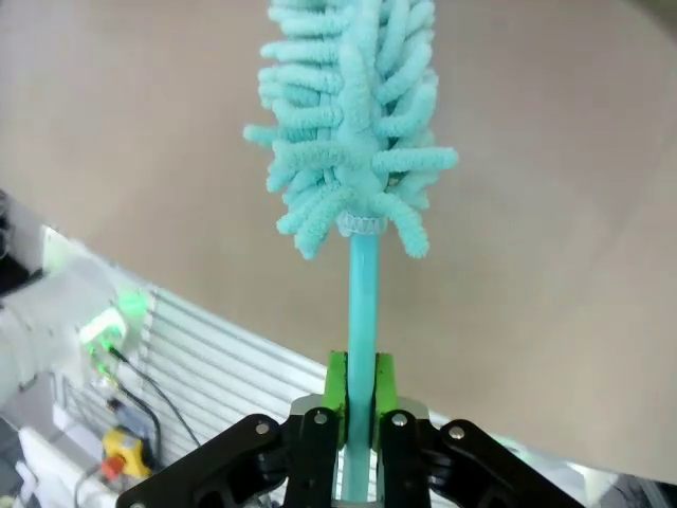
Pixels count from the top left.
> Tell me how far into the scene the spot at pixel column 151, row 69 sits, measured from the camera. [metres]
That's 0.291 metres.
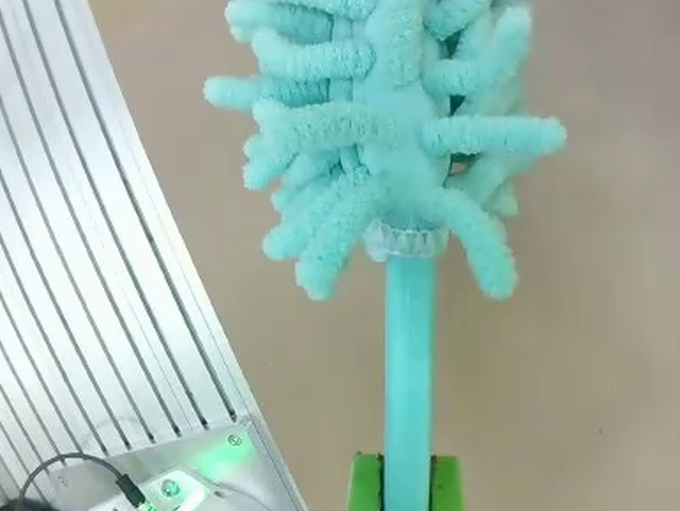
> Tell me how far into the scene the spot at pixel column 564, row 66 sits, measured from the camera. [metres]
That's 0.264 metres.
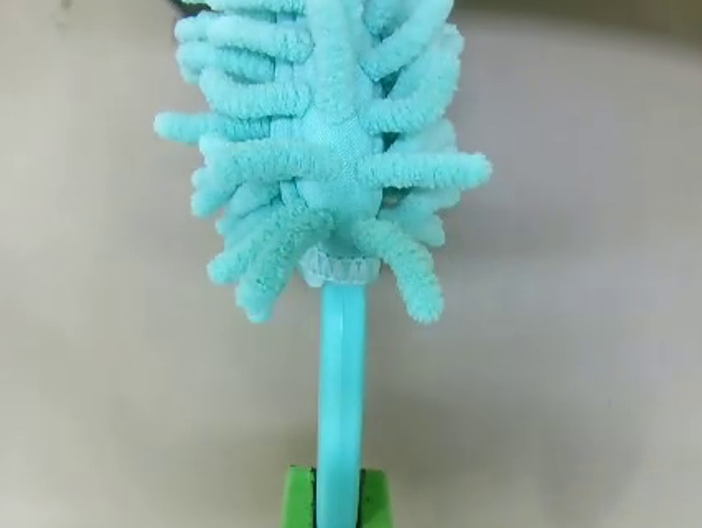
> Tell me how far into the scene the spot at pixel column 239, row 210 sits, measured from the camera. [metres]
That's 0.112 metres.
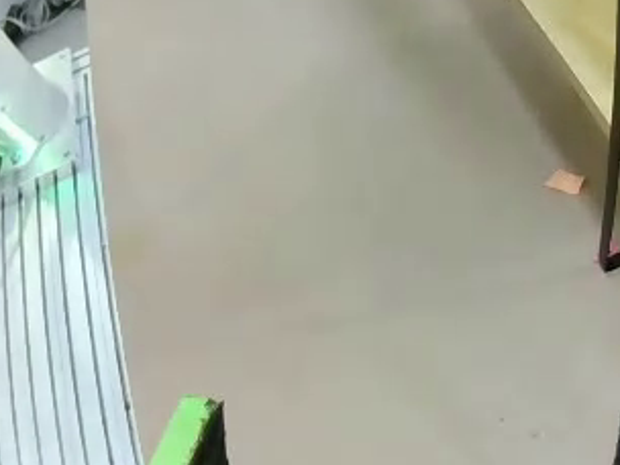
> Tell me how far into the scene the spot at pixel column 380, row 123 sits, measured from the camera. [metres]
That's 0.682 metres.
